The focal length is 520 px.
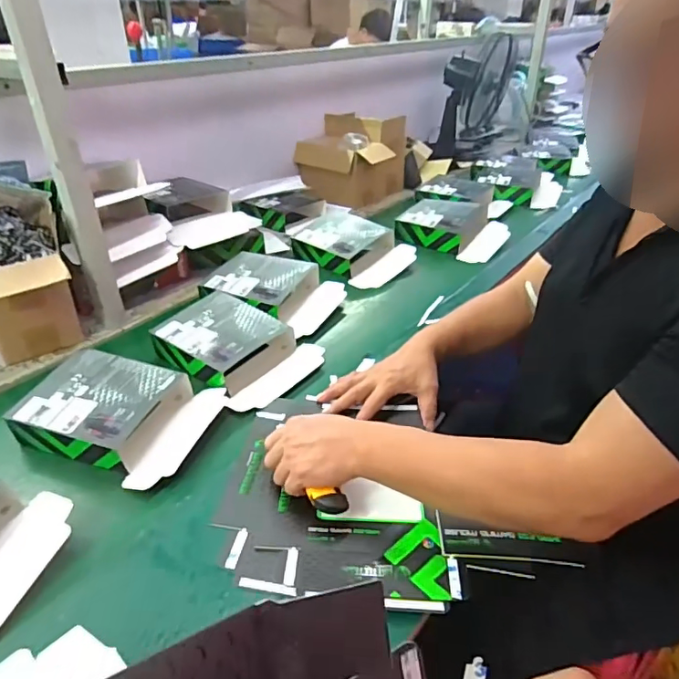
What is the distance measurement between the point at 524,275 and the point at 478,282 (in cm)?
22.7

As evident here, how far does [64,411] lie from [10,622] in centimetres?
26.8

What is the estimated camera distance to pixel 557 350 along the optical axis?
723 mm

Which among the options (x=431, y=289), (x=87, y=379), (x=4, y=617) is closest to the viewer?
(x=4, y=617)

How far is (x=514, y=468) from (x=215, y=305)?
0.608 m

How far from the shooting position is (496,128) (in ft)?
8.039

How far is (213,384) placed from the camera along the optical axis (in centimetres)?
81.0

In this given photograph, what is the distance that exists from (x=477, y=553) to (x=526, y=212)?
4.015 ft

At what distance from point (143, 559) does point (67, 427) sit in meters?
0.224

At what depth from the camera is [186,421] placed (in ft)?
2.441

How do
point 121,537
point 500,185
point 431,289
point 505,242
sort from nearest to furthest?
1. point 121,537
2. point 431,289
3. point 505,242
4. point 500,185

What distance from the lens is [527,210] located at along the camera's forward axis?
61.04 inches

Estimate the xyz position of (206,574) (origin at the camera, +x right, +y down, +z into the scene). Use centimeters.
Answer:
(-14.2, 25.1, 55.4)

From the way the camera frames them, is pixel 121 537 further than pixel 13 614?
Yes

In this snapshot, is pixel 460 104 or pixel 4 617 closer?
pixel 4 617

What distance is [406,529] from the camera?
602 millimetres

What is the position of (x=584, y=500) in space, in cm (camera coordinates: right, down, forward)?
(23.0, 15.1, 48.6)

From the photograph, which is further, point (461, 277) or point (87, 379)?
point (461, 277)

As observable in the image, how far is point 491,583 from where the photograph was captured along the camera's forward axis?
26.65 inches

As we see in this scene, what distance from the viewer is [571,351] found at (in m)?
0.690

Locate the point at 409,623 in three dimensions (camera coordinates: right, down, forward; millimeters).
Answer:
(70, 284, 519)

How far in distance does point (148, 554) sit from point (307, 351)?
42.9 centimetres

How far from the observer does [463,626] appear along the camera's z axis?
681 millimetres
